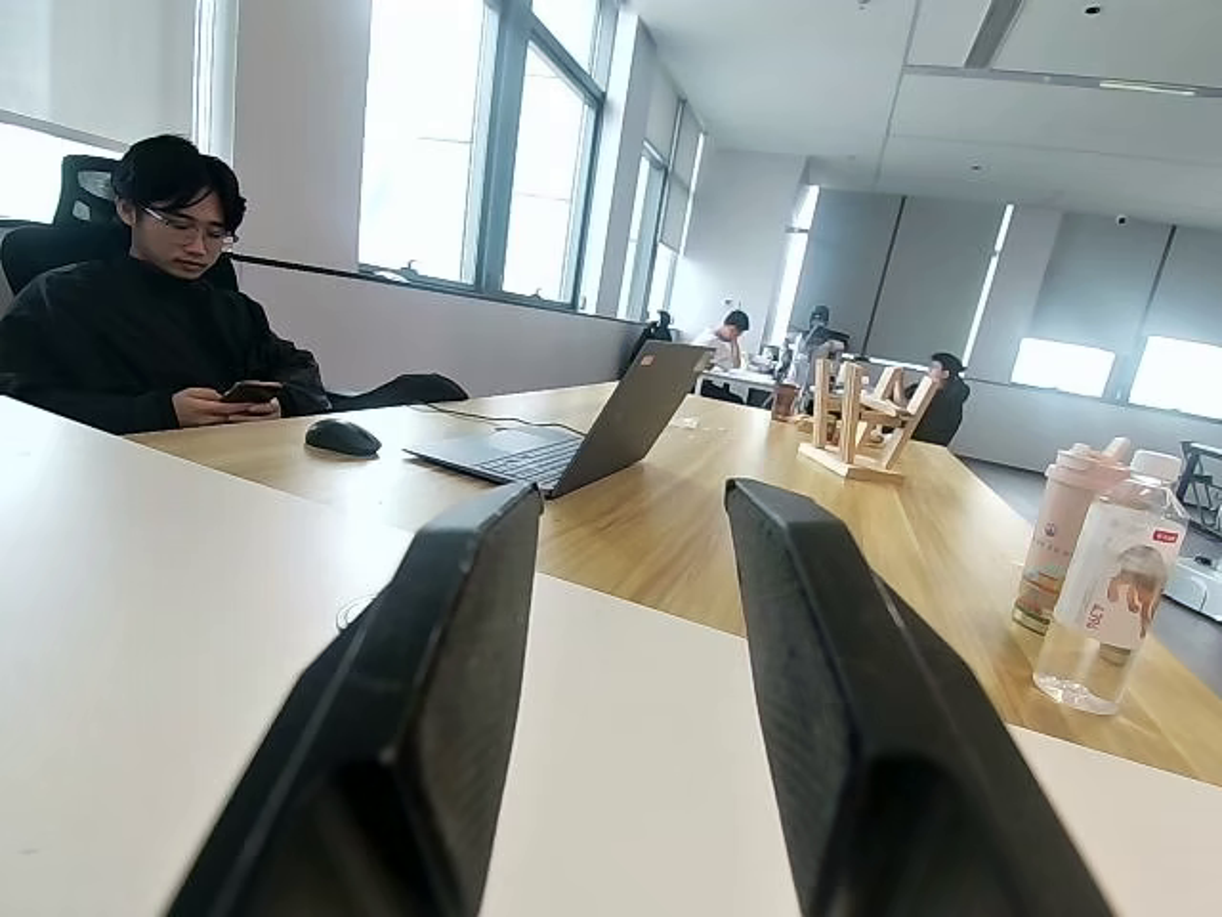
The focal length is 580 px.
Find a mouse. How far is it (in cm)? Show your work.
Position in the image: (342, 440)
Opposite edges: (311, 430), (379, 447)
Apparent size = √((379 − 311)² + (447 − 430)²) = 70 px
Physical size ≈ 9.1 cm
Depth = focal length × physical size / apparent size = 580 × 9.1 / 70 = 75.4 cm
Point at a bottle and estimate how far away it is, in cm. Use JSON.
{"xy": [1098, 602], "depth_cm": 40.8}
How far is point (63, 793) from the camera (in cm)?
20.9
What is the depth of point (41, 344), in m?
0.903
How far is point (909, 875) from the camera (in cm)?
5.5
